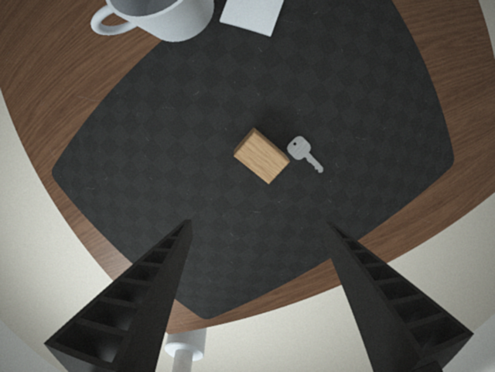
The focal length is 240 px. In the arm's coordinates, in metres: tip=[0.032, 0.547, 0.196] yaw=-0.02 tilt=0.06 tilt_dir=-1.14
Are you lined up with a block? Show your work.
Block: pixel (261, 156)
Going straight down, the gripper lands at: (250, 162)
Error right in the picture ≈ 0.010 m
Error up in the picture ≈ 0.016 m
Picture right, in the arm's axes = (cos(yaw), sin(yaw)) = (cos(-0.02), sin(-0.02)) = (1.000, -0.020)
Picture up, in the arm's axes = (-sin(yaw), cos(yaw)) = (0.020, 1.000)
Move = error right × picture right + error up × picture up = 0.010 × (1.000, -0.020) + 0.016 × (0.020, 1.000) = (0.010, 0.016) m
Target = tip + move = (0.032, 0.547) + (0.010, 0.016) = (0.042, 0.563) m
Length of the move = √(0.010² + 0.016²) = 0.019 m
Lined up (within 0.02 m)? 0.019 < 0.02, so yes
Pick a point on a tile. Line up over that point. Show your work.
Tile: pixel (252, 14)
Going straight down, the gripper lands at: (250, 162)
Error right in the picture ≈ -0.002 m
Error up in the picture ≈ 0.171 m
Picture right, in the arm's axes = (cos(yaw), sin(yaw)) = (cos(-0.02), sin(-0.02)) = (1.000, -0.020)
Picture up, in the arm's axes = (-sin(yaw), cos(yaw)) = (0.020, 1.000)
Move = error right × picture right + error up × picture up = -0.002 × (1.000, -0.020) + 0.171 × (0.020, 1.000) = (0.001, 0.171) m
Target = tip + move = (0.032, 0.547) + (0.001, 0.171) = (0.033, 0.718) m
Length of the move = √(0.001² + 0.171²) = 0.171 m
Lined up already (within 0.02 m)? 0.171 ≥ 0.02, so no
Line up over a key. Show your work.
Key: pixel (302, 151)
Going straight down, the gripper lands at: (250, 162)
Error right in the picture ≈ 0.062 m
Error up in the picture ≈ 0.016 m
Picture right, in the arm's axes = (cos(yaw), sin(yaw)) = (cos(-0.02), sin(-0.02)) = (1.000, -0.020)
Picture up, in the arm's axes = (-sin(yaw), cos(yaw)) = (0.020, 1.000)
Move = error right × picture right + error up × picture up = 0.062 × (1.000, -0.020) + 0.016 × (0.020, 1.000) = (0.062, 0.015) m
Target = tip + move = (0.032, 0.547) + (0.062, 0.015) = (0.094, 0.562) m
Length of the move = √(0.062² + 0.015²) = 0.064 m
Lined up already (within 0.02 m)? 0.064 ≥ 0.02, so no
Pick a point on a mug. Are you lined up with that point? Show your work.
Mug: pixel (162, 23)
Going straight down, the gripper lands at: (250, 162)
Error right in the picture ≈ -0.079 m
Error up in the picture ≈ 0.142 m
Picture right, in the arm's axes = (cos(yaw), sin(yaw)) = (cos(-0.02), sin(-0.02)) = (1.000, -0.020)
Picture up, in the arm's axes = (-sin(yaw), cos(yaw)) = (0.020, 1.000)
Move = error right × picture right + error up × picture up = -0.079 × (1.000, -0.020) + 0.142 × (0.020, 1.000) = (-0.076, 0.144) m
Target = tip + move = (0.032, 0.547) + (-0.076, 0.144) = (-0.044, 0.691) m
Length of the move = √((-0.076)² + 0.144²) = 0.163 m
Lined up (within 0.02 m)? 0.163 ≥ 0.02, so no
